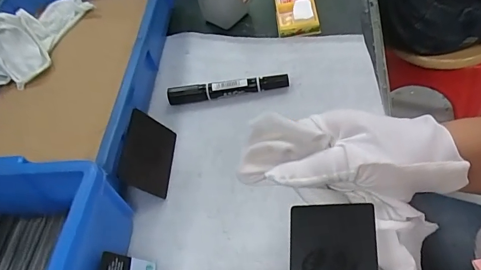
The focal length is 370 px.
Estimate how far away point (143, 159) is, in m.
0.392
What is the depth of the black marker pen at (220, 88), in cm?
44.7
